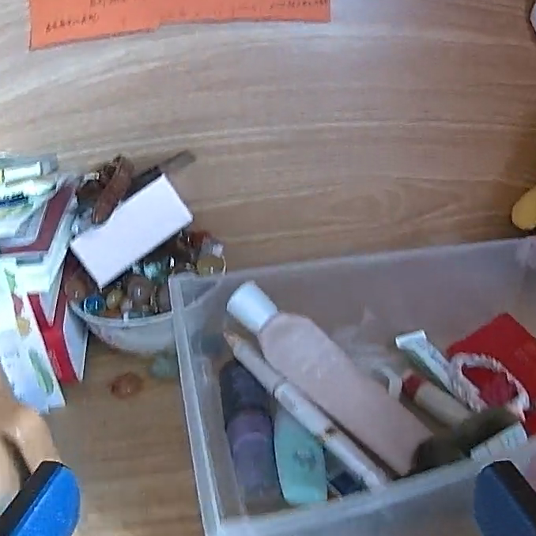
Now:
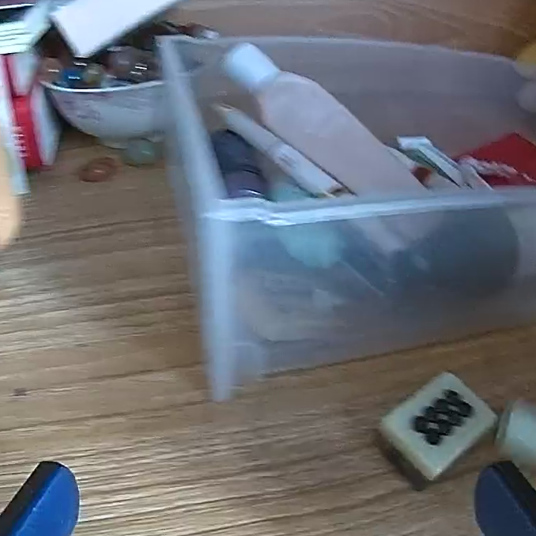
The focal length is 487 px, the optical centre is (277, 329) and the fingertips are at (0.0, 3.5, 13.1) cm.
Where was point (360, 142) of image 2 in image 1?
[350, 380]
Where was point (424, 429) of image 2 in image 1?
out of view
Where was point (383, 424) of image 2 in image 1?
out of view
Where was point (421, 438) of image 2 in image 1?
out of view
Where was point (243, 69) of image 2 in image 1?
[244, 311]
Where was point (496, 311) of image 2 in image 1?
[468, 523]
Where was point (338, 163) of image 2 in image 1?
[332, 401]
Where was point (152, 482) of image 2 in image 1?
out of view
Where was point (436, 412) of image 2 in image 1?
out of view
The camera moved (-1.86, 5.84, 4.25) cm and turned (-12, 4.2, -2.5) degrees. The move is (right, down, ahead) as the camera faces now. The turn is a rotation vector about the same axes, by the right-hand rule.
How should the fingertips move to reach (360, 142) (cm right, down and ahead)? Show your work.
In image 1: (350, 380)
Lens distortion: too large to triangulate
Depth: about 21.0 cm
Right of the camera: about 3.8 cm
Down from the camera: about -8.6 cm
From the fingertips = (right, down, depth) - fingertips = (3.8, -8.6, 21.0) - (0.0, 3.5, 13.1) = (3.8, -12.1, 7.9) cm
Would closing now pinch that exact spot? no
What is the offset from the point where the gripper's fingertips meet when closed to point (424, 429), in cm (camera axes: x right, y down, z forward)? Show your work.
In image 1: out of view, so can't triangulate
Depth: about 14.4 cm
Right of the camera: about 4.5 cm
Down from the camera: about 3.1 cm
From the fingertips = (right, down, depth) - fingertips = (4.5, 3.1, 14.4) - (0.0, 3.5, 13.1) = (4.5, -0.4, 1.3) cm
Would closing now pinch that exact spot? maybe
